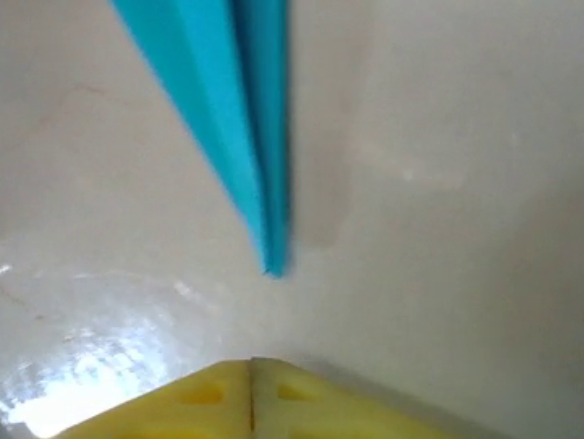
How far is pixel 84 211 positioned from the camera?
0.439ft

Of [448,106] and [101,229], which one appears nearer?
[448,106]

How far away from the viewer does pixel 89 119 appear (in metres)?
0.12

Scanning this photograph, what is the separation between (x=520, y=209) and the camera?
0.228 feet

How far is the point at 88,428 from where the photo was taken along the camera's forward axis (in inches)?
2.82

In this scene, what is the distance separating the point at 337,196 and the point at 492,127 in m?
0.02

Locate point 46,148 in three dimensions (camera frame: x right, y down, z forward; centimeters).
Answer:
(-5.5, -1.6, 13.7)

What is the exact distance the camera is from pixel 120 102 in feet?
0.37

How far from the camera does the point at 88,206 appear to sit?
5.22 inches

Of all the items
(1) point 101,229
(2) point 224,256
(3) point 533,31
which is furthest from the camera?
(1) point 101,229

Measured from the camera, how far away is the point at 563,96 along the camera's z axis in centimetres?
6.2

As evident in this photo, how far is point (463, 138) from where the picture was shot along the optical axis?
71 mm

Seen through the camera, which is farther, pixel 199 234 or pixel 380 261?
pixel 199 234

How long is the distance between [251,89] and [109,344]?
85 mm

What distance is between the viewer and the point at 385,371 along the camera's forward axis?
0.299ft

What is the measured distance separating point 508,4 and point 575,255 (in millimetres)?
26

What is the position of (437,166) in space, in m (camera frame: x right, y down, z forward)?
(0.017, -0.006, 0.074)

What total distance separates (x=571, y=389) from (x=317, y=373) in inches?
1.52

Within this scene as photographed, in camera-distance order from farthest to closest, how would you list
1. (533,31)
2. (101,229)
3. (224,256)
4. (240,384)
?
(101,229)
(224,256)
(240,384)
(533,31)

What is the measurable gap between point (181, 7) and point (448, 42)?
42 mm

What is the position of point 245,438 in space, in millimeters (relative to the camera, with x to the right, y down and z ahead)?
(-5, 24, 71)

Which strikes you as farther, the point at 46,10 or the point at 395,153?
the point at 46,10

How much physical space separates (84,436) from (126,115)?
6.0cm
